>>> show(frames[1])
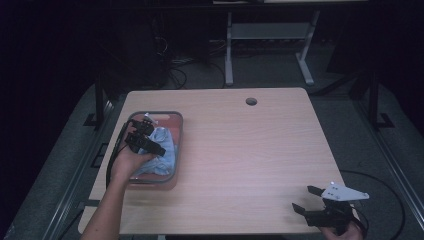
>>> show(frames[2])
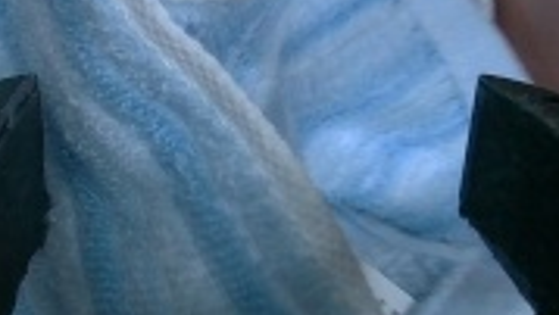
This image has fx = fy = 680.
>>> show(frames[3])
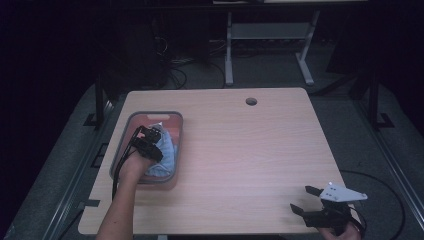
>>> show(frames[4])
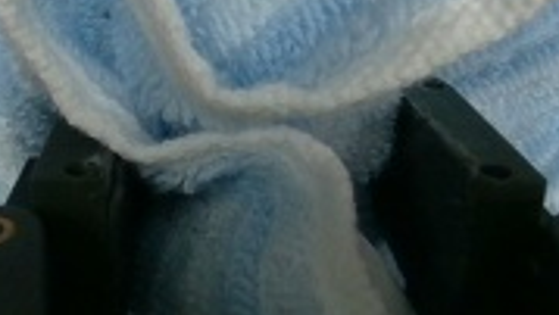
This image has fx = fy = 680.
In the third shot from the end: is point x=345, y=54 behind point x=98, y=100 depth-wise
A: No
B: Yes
B
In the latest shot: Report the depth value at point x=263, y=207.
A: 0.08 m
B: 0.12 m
A
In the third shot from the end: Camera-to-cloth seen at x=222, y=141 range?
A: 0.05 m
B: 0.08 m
B
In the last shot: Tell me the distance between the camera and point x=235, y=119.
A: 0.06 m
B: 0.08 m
B
